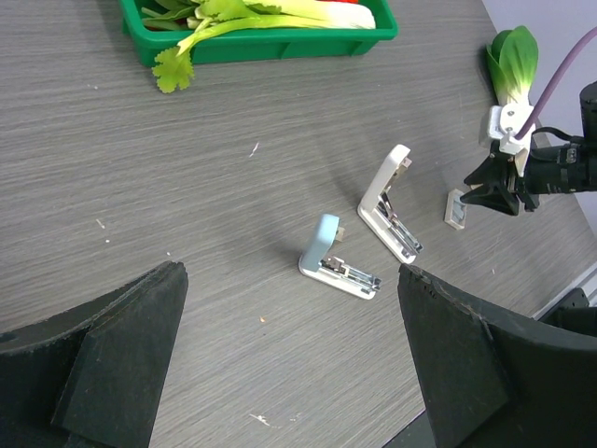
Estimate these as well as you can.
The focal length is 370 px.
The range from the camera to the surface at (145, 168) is 14.7 in.
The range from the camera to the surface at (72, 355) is 2.9 in.
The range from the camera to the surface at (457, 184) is 23.3 in.
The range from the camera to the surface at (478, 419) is 3.4 in.
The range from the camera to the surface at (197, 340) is 13.9 in.
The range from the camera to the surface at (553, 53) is 29.8 in.
